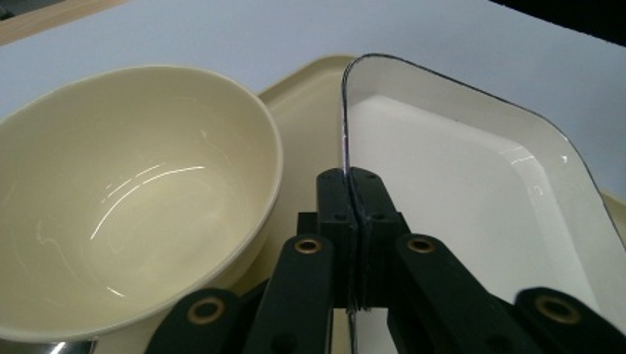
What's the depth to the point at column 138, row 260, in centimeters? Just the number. 16.4
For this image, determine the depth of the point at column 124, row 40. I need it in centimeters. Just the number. 28.2
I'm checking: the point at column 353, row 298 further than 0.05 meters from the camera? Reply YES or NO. YES
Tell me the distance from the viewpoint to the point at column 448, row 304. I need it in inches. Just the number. 2.1
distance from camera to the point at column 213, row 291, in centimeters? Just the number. 6.1
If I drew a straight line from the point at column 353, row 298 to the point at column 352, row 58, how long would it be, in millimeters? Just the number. 212
